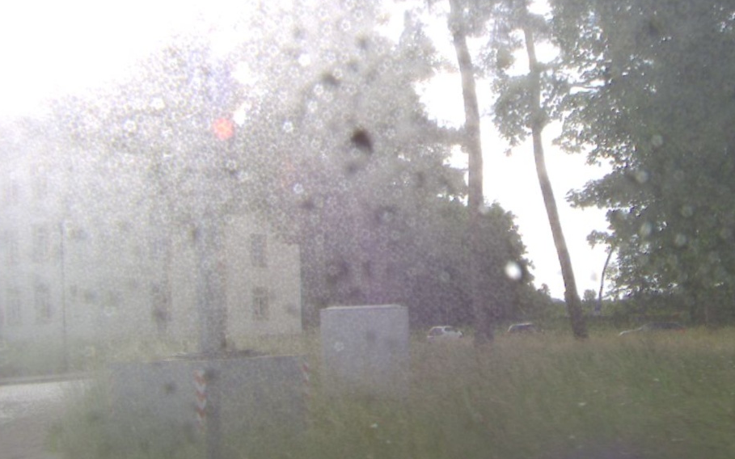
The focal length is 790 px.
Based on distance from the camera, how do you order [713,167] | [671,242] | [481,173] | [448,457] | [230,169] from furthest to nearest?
[481,173]
[671,242]
[713,167]
[230,169]
[448,457]

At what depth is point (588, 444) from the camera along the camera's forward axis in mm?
4384

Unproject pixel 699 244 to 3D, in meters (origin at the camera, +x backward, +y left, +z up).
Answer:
(-18.86, -8.13, -0.31)

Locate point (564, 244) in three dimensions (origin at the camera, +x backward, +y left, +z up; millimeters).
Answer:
(-32124, -8111, -563)

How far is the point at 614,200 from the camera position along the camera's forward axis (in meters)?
18.4

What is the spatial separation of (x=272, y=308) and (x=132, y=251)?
11845 mm

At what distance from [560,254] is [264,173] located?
49.3ft

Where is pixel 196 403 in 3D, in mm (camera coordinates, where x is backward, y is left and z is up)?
(-7191, 1521, -1510)

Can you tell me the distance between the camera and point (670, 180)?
54.2 feet

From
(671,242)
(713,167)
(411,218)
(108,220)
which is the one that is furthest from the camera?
(108,220)

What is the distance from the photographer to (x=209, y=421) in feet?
21.4

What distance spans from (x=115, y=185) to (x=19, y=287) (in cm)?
954

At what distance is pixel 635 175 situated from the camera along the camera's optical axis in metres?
17.4

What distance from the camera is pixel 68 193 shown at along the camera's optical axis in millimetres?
48391

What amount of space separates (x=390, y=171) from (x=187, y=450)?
640 cm

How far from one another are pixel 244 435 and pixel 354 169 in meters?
5.44

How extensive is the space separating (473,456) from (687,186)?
50.4 feet

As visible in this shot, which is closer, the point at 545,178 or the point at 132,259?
the point at 545,178

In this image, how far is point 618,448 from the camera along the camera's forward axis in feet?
15.6

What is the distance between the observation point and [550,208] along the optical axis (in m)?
32.7

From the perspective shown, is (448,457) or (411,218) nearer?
(448,457)

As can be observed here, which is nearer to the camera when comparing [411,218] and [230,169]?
[230,169]

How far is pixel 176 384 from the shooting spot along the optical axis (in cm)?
751
